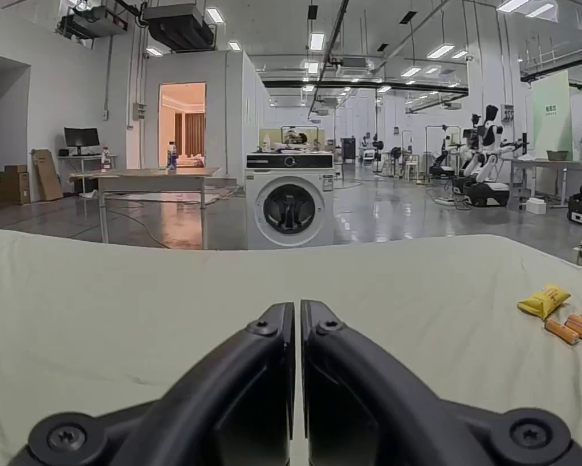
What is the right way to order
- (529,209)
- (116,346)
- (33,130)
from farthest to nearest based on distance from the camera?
(33,130), (529,209), (116,346)

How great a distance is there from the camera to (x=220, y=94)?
6548 mm

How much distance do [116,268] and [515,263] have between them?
3.587 feet

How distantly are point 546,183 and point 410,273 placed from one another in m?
5.811

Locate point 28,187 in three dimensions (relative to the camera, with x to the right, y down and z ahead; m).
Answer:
(-4.432, -0.498, 4.288)

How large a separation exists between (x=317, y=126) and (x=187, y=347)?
25.516 ft

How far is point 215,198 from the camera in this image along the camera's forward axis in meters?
5.470

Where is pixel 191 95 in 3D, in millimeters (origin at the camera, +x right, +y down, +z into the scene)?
(-2354, -3085, 6775)

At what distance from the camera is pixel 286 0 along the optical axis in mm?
6947

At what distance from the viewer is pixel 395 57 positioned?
7375 mm

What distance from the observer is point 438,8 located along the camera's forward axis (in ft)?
18.317

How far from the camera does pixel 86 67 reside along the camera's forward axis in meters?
5.293

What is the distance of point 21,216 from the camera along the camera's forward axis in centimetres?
356.8

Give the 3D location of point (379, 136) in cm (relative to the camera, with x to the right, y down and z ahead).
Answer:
(223.6, -236.0, 762.4)

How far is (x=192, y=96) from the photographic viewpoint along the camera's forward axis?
6782mm

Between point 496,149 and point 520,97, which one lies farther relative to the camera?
point 520,97

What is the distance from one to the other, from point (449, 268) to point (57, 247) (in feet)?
3.832

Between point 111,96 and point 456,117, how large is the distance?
8433 mm

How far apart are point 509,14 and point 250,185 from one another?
7.545 meters

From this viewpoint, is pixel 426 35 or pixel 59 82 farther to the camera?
pixel 426 35

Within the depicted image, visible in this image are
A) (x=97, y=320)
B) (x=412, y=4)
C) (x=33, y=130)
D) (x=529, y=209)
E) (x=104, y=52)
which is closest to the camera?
(x=97, y=320)

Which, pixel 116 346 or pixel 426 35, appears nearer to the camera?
pixel 116 346

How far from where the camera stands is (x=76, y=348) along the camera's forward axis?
0.445 meters
